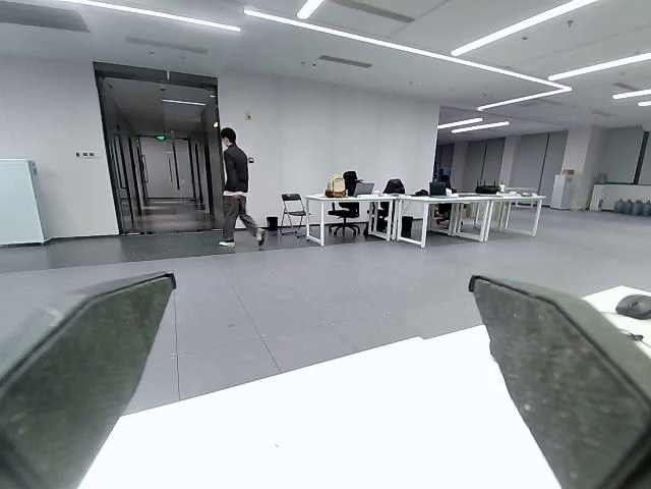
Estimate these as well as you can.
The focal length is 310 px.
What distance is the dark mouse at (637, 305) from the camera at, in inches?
22.8 inches from the camera.
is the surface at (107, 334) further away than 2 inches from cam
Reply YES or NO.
YES
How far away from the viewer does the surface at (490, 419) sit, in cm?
That's 37.1 centimetres.
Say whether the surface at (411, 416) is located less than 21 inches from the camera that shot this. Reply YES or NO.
YES
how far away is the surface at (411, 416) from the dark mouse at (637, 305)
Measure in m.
About 0.538 metres, straight-line.
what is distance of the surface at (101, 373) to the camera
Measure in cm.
Somewhere near 7.0 centimetres.
